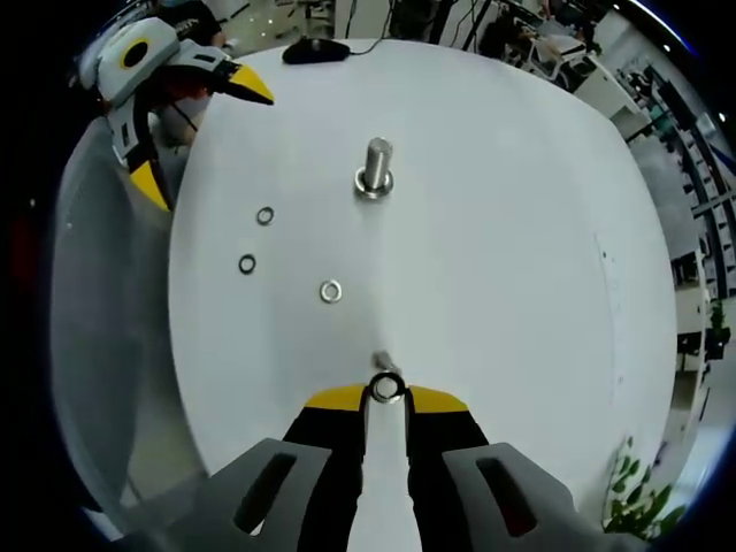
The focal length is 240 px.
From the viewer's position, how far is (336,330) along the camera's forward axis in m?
0.200

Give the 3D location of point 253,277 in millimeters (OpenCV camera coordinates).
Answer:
(-111, -3, 200)

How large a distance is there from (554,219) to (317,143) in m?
0.308

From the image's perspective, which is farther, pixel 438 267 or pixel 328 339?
pixel 438 267

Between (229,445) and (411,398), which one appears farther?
(229,445)

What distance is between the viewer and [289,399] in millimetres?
185

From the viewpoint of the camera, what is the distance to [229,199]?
210 millimetres

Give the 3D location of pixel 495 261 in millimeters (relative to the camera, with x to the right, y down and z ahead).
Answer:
(121, -20, 228)

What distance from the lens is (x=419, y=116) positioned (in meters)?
0.255

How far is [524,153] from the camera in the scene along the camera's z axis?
0.879 feet

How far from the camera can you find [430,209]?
0.754ft

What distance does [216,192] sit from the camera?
0.210m

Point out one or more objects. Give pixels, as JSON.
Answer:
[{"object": "small washer", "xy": [388, 390]}]

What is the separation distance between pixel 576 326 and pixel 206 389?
1.390 ft

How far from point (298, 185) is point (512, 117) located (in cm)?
34.7

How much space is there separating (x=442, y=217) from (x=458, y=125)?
0.150m

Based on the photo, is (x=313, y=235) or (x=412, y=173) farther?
(x=412, y=173)

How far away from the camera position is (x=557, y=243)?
0.246m
